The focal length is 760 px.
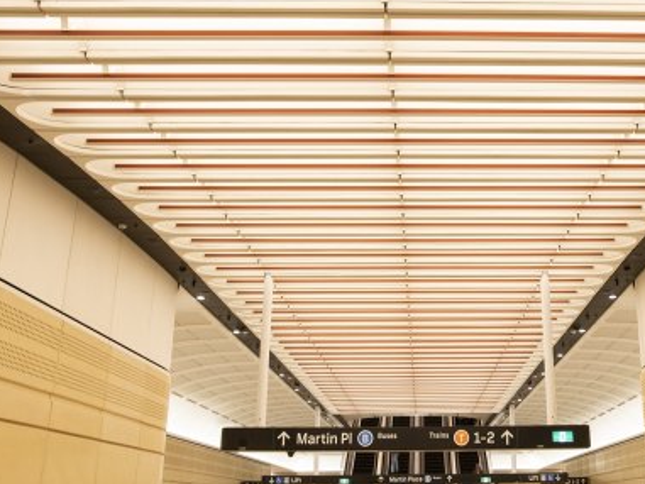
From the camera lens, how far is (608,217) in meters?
8.51

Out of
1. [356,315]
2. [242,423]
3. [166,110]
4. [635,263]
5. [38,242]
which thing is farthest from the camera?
[242,423]

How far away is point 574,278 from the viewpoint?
11024mm

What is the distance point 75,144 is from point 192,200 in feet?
4.94

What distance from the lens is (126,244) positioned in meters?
10.0

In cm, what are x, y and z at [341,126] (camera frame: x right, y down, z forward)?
(18, -105, 685)

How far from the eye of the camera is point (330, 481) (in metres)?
21.7

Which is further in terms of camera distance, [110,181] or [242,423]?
[242,423]

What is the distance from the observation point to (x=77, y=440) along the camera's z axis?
28.0ft

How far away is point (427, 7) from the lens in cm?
502

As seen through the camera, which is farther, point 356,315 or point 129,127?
point 356,315

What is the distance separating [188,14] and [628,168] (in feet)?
15.0

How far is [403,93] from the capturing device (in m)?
6.21

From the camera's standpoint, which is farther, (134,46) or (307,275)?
(307,275)

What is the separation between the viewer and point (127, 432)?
32.0 ft

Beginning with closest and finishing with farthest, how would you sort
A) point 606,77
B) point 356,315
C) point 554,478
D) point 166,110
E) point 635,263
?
1. point 606,77
2. point 166,110
3. point 635,263
4. point 356,315
5. point 554,478

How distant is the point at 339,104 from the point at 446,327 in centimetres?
820

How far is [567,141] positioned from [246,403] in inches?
725

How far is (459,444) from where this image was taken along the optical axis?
9525 millimetres

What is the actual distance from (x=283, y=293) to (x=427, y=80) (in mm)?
6710

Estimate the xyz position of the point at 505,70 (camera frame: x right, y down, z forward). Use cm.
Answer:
(146, -138, 588)

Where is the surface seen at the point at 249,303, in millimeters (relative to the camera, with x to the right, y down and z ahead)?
(-1151, 1017, 12999)

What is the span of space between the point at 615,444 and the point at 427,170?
16148 millimetres
